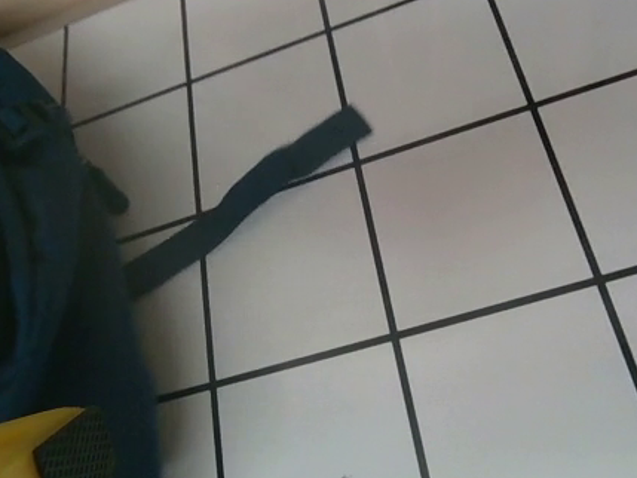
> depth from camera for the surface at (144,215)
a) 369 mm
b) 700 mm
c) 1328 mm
a
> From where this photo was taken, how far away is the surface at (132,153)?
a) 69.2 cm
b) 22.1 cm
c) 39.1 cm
c
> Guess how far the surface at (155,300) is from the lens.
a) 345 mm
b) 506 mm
a
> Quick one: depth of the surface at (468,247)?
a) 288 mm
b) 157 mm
a
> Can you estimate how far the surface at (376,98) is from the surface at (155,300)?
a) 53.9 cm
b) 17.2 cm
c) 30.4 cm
b
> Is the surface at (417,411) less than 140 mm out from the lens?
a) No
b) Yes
a
